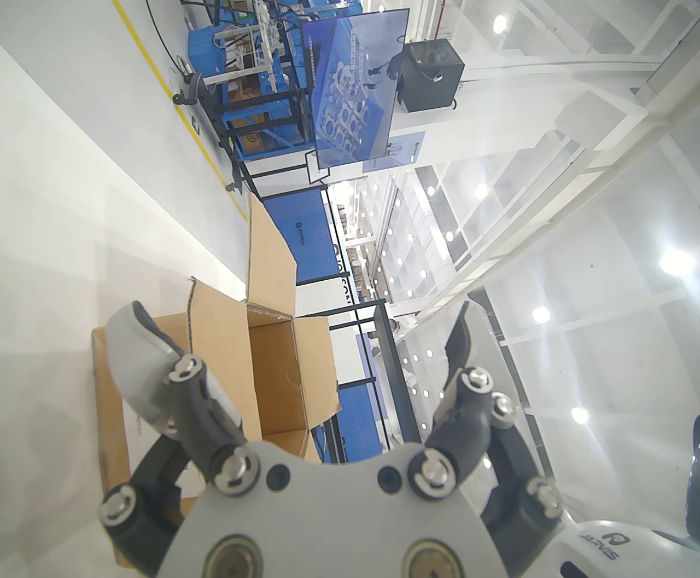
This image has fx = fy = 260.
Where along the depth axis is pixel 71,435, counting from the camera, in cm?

20.4 cm

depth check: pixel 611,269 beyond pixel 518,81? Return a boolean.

true

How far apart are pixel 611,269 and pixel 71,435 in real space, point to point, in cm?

526.1 cm

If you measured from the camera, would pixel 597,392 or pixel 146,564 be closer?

pixel 146,564

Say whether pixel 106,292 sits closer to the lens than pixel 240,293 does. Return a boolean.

true

